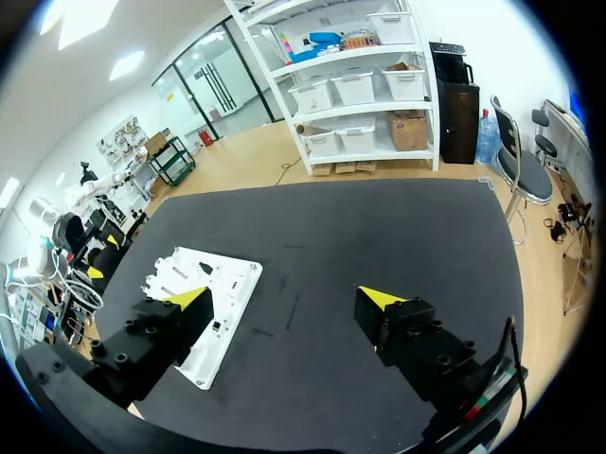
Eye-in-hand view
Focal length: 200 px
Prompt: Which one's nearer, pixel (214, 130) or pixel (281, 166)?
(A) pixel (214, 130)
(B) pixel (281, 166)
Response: B

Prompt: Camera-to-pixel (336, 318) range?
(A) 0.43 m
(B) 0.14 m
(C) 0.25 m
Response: C

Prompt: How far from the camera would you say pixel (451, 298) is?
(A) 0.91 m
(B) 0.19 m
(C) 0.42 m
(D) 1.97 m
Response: B

